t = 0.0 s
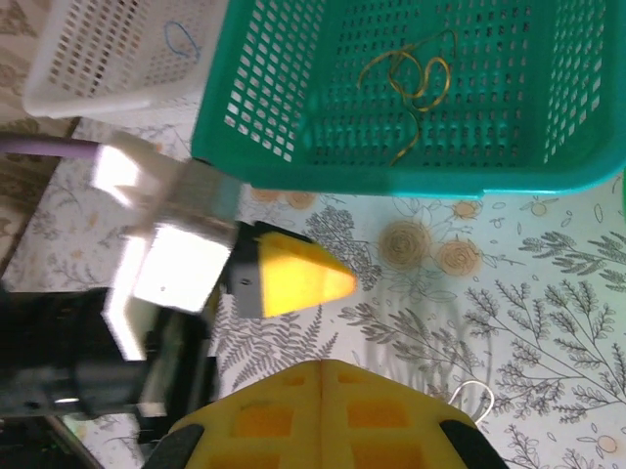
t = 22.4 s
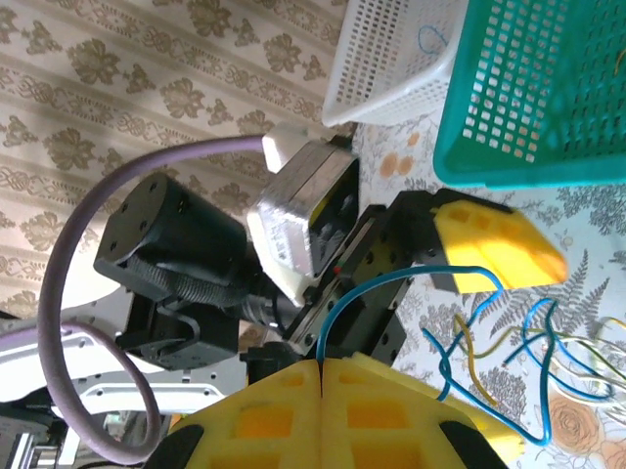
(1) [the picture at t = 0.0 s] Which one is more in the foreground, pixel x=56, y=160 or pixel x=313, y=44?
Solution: pixel x=313, y=44
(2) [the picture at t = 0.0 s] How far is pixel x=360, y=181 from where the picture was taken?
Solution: 8.4 in
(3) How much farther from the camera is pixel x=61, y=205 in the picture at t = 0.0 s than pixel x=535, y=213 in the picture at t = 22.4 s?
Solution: 6.4 in
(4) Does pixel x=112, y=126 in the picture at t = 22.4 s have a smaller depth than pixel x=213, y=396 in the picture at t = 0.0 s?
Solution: no
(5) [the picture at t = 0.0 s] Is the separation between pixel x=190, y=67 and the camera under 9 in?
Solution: no
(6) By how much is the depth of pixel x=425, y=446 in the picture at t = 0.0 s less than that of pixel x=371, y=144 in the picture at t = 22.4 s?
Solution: 22.6 in
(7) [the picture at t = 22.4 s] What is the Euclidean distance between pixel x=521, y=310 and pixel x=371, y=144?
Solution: 15.0 in
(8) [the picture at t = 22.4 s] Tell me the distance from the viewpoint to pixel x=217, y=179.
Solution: 27.6 in
